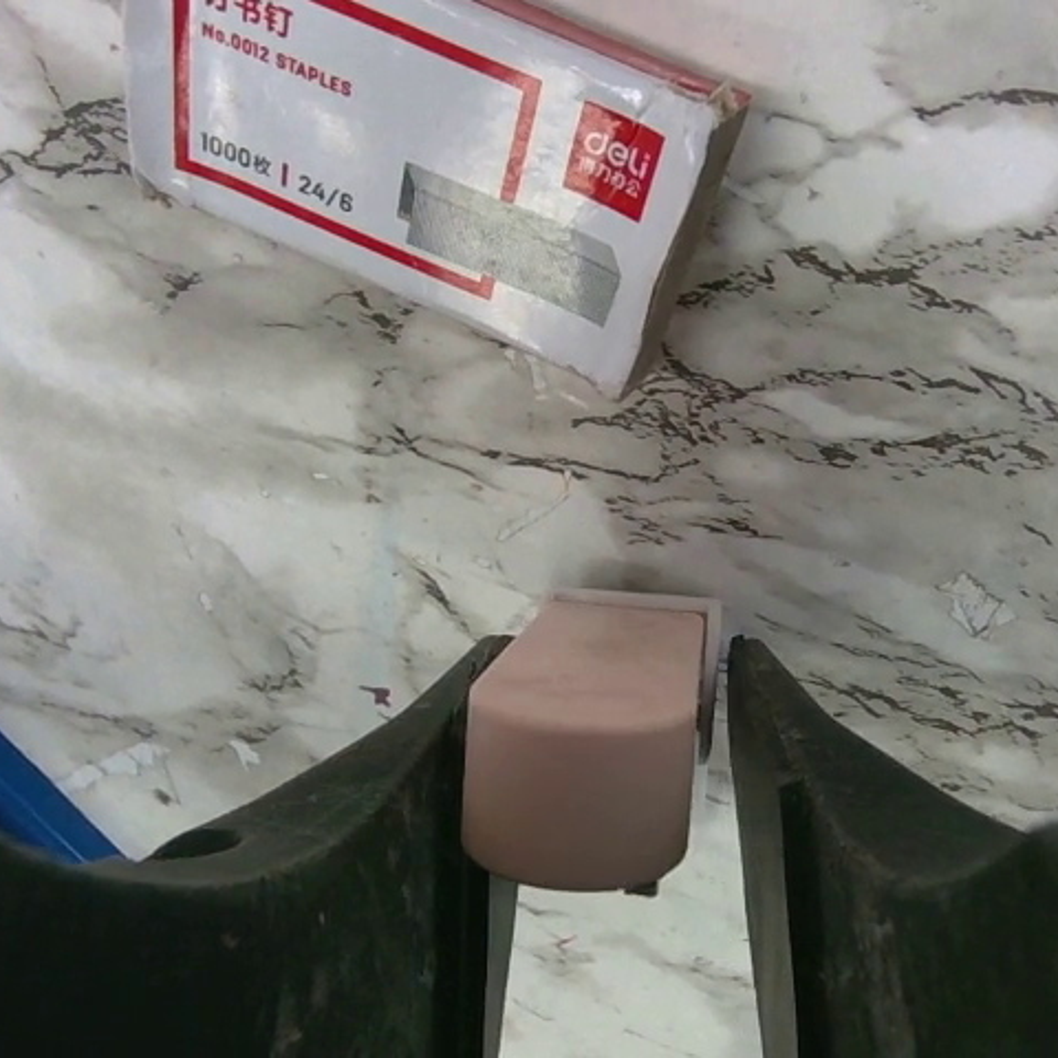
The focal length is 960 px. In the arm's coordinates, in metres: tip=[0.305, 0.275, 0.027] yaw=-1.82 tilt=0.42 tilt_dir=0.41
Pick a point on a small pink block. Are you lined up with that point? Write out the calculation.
Small pink block: at (583, 699)
Where the gripper would land: (643, 623)
Error right in the picture ≈ 0.007 m (measured in the arm's xy plane; from this camera angle, the point appears left of the landing spot)
Error up in the picture ≈ 0.022 m (measured in the arm's xy plane; from this camera angle, the point appears below the landing spot)
Picture right, in the arm's axes = (cos(yaw), sin(yaw)) = (cos(-1.82), sin(-1.82)) = (-0.247, -0.969)
Picture up, in the arm's axes = (-sin(yaw), cos(yaw)) = (0.969, -0.247)
Move = error right * picture right + error up * picture up = 0.007 * (-0.247, -0.969) + 0.022 * (0.969, -0.247) = (0.020, -0.012) m
Target = tip + move = (0.305, 0.275) + (0.020, -0.012) = (0.325, 0.263) m
Distance to move = sqrt(0.020^2 + (-0.012)^2) = 0.023 m
Lined up (within 0.02 m)? 0.023 >= 0.02, so no
